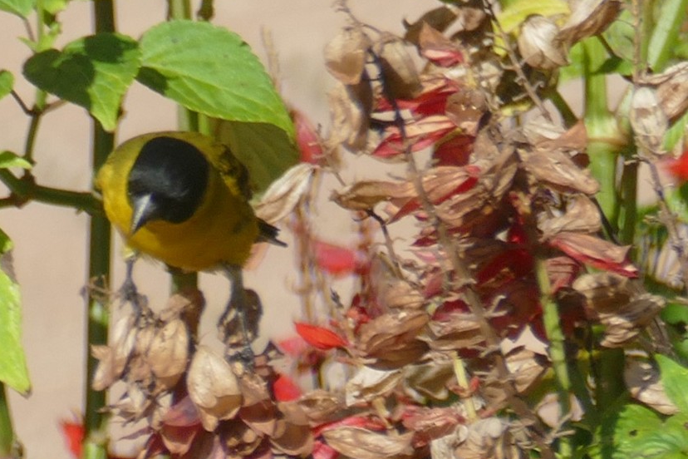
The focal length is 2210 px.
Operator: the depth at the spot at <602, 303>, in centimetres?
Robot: 60.9
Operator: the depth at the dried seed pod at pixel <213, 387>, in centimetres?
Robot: 57.0
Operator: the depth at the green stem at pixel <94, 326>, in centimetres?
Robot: 73.9
